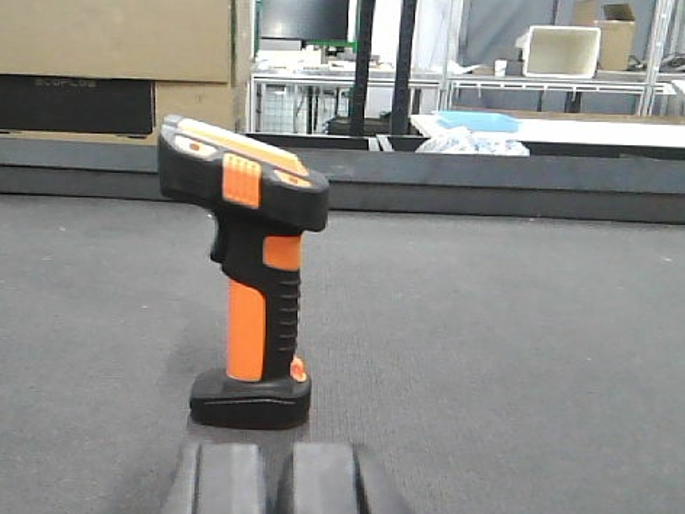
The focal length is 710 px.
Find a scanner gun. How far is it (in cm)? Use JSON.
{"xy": [253, 280], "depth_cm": 41.6}
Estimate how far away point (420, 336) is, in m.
0.592
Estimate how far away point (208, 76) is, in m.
1.016
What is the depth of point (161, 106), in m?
1.035
